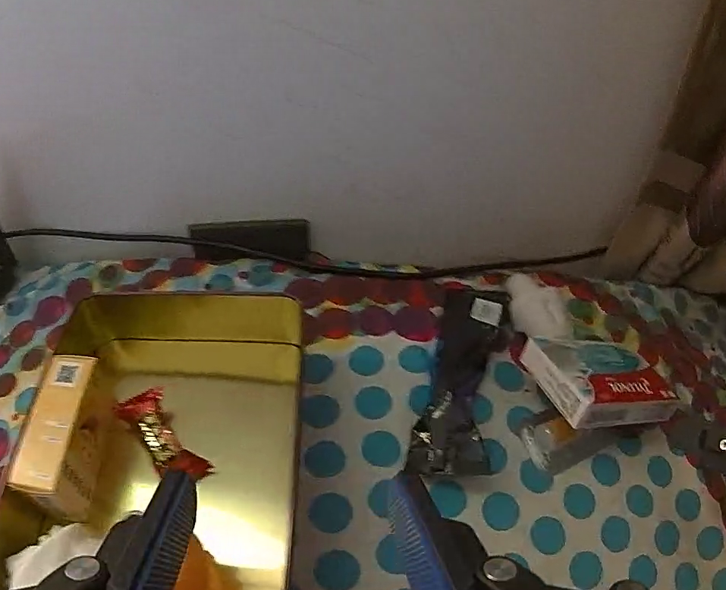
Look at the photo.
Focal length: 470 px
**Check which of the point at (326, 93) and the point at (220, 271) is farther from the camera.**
the point at (220, 271)

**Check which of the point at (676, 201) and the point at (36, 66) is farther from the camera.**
the point at (676, 201)

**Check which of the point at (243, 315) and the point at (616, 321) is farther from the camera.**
the point at (616, 321)

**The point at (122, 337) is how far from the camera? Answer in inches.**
11.7 inches

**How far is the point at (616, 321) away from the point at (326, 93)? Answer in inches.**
11.4 inches

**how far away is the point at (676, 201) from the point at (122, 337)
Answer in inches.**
18.3 inches

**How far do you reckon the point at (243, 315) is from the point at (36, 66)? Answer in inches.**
9.7 inches

